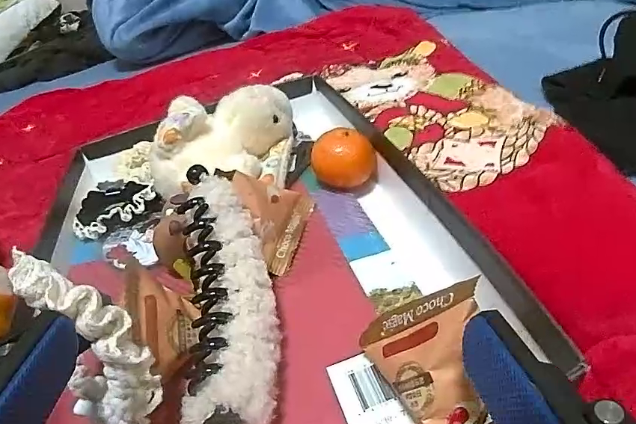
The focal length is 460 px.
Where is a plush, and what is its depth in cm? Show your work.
Pixel: (252, 120)
Endpoints: (151, 152), (291, 119)
Span in the image = √((291 - 151)² + (152 - 119)²) = 144 px
Actual span ≈ 9.3 cm
Depth = focal length × actual span / span in the image = 460 × 9.3 / 144 = 29.7 cm
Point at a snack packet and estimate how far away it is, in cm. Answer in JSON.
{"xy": [414, 342], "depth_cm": 13.6}
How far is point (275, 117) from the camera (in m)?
0.295
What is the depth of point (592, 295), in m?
0.161
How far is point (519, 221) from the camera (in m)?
0.215
